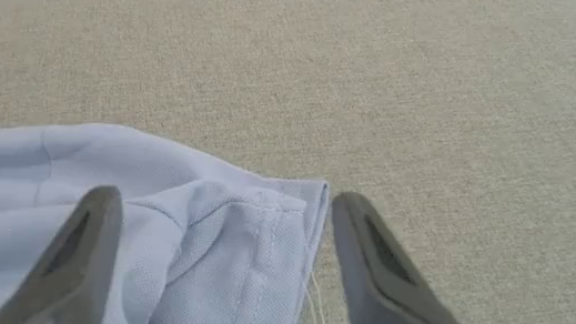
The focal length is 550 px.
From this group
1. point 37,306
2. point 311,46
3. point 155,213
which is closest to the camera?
point 37,306

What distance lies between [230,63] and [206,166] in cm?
9.2

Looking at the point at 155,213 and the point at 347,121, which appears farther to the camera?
the point at 347,121

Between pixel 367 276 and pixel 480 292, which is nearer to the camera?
pixel 367 276

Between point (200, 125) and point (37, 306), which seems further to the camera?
point (200, 125)

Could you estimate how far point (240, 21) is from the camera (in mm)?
334

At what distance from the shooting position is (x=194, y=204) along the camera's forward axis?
21.3 cm

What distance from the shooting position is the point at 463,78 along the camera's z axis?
0.999ft

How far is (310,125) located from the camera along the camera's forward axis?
268 mm

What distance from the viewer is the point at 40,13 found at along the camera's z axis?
336 millimetres

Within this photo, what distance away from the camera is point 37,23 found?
12.88 inches

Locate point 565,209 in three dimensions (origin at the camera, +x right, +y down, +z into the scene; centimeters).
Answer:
(11.5, 2.0, 24.7)

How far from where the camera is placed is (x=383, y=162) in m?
0.26

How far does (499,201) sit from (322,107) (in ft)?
0.30

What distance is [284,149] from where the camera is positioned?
0.839ft

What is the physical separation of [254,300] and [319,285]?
27mm

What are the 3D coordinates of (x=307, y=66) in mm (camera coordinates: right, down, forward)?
(11, -52, 302)

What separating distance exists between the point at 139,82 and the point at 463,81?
0.17 m

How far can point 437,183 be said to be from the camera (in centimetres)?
24.9

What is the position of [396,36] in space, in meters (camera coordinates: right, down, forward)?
(0.063, -0.073, 0.330)

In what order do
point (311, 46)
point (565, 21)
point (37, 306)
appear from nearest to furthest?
1. point (37, 306)
2. point (311, 46)
3. point (565, 21)

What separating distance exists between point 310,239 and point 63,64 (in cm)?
17.7

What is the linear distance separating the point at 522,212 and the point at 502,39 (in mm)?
136
